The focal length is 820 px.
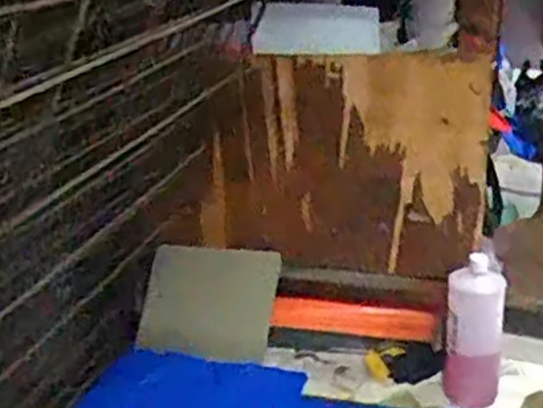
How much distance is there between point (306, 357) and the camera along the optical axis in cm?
139.4

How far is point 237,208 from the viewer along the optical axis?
129.1 centimetres

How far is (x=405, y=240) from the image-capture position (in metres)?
1.316

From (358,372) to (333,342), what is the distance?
6.6cm

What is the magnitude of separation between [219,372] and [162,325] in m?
0.392

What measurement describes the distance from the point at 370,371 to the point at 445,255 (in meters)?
0.231

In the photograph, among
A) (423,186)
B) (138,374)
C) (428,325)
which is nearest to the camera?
(138,374)

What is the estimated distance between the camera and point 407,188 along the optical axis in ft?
4.142

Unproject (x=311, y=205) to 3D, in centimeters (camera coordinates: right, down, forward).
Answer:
(6.4, 0.3, 129.9)

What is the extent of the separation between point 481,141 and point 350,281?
35.5 cm

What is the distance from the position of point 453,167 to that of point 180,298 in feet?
1.620

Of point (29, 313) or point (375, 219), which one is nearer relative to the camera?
point (29, 313)

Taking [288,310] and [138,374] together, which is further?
[288,310]

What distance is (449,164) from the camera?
4.090 feet

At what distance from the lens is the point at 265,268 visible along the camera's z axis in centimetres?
139.5

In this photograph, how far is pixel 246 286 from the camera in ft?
4.562

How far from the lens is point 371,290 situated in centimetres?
139.5

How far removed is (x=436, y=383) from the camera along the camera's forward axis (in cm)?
133.9

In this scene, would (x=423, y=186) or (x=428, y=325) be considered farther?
(x=428, y=325)

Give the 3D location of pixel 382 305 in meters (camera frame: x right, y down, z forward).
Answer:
(0.188, 0.172, 1.408)

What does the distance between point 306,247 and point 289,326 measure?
144 millimetres

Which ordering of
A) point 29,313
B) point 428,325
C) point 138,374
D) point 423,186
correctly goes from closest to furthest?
1. point 29,313
2. point 138,374
3. point 423,186
4. point 428,325

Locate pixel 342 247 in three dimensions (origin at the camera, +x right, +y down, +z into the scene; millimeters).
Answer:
(122, 74, 1417)
